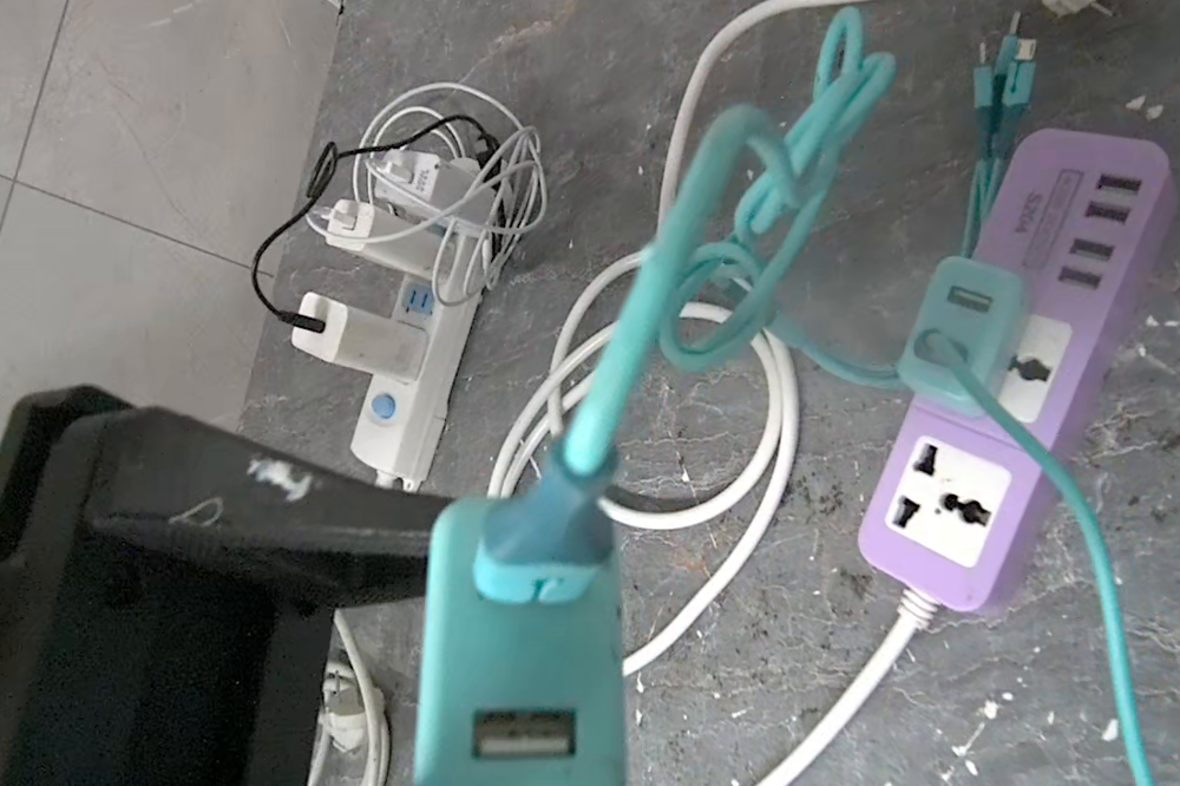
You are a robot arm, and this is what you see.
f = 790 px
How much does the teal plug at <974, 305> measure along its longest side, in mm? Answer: 42
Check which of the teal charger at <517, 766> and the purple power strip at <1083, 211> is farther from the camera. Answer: purple power strip
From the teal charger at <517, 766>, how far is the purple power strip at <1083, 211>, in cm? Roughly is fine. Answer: 26
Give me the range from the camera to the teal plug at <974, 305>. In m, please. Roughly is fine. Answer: 0.24
